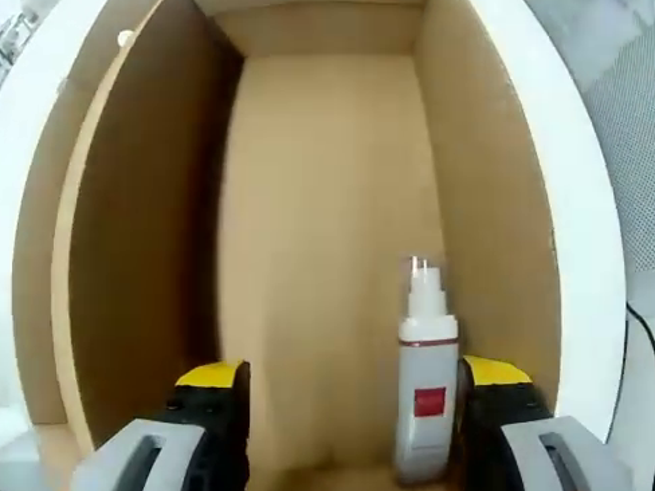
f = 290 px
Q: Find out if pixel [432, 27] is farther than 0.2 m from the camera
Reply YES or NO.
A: NO
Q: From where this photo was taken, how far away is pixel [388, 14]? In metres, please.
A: 0.134 m
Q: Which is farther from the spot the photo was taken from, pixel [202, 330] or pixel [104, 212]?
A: pixel [202, 330]
